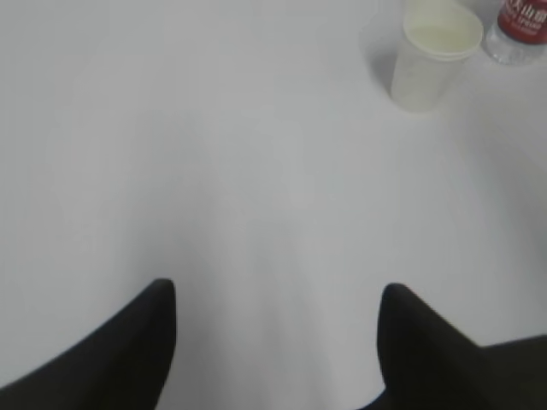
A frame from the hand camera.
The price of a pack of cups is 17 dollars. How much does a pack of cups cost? A pack of cups costs 17 dollars.
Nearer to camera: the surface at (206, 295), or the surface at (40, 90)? surface at (206, 295)
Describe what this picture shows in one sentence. Two dark gripper fingers reach over a mostly bare, pale surface with a white cup and part of a clear, red-labelled bottle near the top right corner.
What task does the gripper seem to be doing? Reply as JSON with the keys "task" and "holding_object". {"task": "unclear, possibly approaching items on a table", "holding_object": false}
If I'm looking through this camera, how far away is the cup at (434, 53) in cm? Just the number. 37.6
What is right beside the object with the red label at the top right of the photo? A white cup is right beside it.
